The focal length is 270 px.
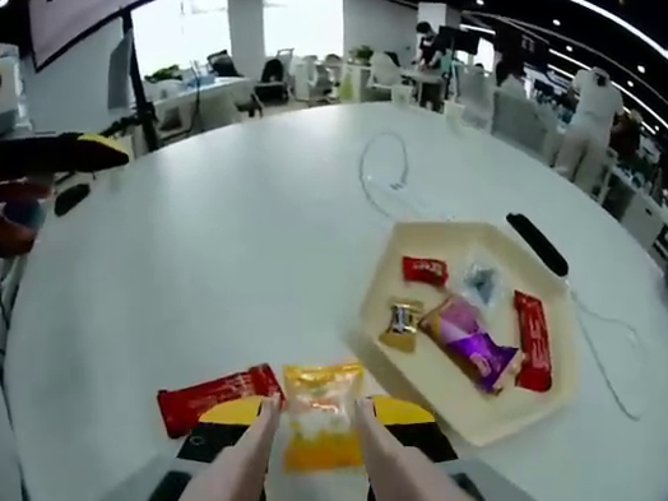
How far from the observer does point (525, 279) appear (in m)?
0.228

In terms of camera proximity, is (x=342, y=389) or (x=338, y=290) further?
(x=338, y=290)

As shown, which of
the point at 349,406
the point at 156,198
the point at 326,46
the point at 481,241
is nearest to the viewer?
the point at 349,406

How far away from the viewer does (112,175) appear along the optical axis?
1.452ft

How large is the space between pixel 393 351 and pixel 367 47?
14.229 ft

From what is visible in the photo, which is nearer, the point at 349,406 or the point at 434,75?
the point at 349,406

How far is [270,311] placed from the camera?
207 millimetres

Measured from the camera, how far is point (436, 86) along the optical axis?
132.33 inches

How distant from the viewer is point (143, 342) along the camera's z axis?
0.174 meters

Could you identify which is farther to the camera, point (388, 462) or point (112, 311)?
point (112, 311)

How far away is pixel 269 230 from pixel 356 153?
251 mm

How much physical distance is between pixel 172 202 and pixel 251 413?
13.69 inches

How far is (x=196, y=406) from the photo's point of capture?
0.438ft

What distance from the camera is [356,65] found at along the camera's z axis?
10.522 ft

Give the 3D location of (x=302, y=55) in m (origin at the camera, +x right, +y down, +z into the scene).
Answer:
(-0.513, -3.706, 4.098)

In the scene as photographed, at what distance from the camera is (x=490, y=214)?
33.5 centimetres

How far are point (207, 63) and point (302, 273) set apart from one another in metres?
4.813

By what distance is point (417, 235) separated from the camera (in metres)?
0.250

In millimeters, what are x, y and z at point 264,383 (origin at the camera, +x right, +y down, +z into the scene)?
(-44, 85, 154)

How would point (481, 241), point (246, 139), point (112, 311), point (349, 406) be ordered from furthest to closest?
1. point (246, 139)
2. point (481, 241)
3. point (112, 311)
4. point (349, 406)

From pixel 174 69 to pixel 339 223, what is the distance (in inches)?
112.70

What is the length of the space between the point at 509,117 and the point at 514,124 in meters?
0.047

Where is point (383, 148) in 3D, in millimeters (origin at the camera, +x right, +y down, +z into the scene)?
(95, -195, 485)
